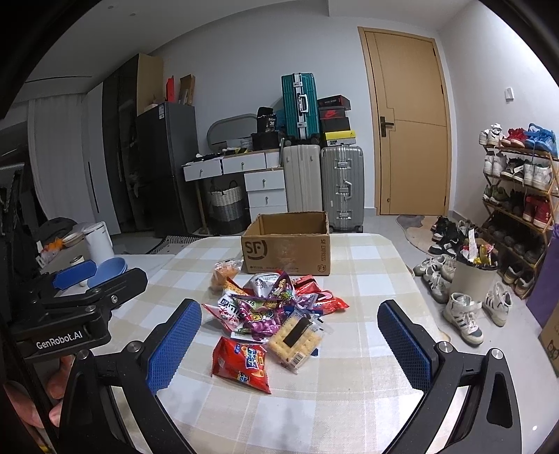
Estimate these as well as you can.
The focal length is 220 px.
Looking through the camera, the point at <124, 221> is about 2.49 m away.
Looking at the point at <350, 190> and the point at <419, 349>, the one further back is the point at <350, 190>.
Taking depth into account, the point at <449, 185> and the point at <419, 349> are 3.05 m apart.
